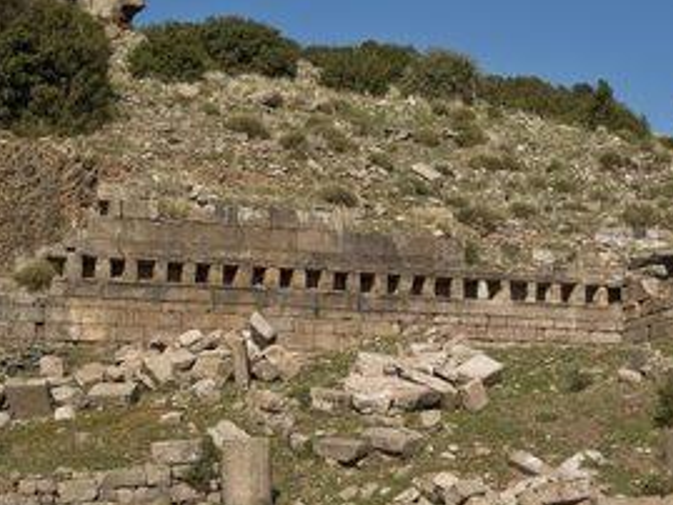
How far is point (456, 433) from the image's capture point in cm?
1824

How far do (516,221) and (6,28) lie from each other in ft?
44.6

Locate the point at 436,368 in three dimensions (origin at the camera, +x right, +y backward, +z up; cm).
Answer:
(161, -2036, -187)

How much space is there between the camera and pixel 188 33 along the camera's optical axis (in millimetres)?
41311

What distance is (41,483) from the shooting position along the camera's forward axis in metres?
16.1

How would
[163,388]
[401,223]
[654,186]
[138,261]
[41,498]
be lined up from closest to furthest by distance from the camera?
1. [41,498]
2. [163,388]
3. [138,261]
4. [401,223]
5. [654,186]

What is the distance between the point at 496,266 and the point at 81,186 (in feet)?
29.8

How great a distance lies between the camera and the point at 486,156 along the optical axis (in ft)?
119

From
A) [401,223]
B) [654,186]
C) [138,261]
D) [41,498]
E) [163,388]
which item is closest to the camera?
[41,498]

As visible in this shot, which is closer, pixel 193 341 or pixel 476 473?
pixel 476 473

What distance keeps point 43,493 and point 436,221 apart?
15864 mm

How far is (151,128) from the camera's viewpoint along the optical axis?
3215 centimetres

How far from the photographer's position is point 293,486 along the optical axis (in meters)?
16.8

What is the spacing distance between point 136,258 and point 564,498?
10966mm

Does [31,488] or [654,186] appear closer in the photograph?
[31,488]

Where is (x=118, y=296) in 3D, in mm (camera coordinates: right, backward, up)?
(-4012, -23522, -815)

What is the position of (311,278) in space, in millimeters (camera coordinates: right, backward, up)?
(-498, -25441, -532)

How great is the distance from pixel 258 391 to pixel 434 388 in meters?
2.69

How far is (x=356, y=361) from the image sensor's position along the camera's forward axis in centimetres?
2082

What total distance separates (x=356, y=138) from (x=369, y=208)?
574cm

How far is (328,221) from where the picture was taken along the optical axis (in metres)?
27.2

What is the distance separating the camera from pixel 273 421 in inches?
720
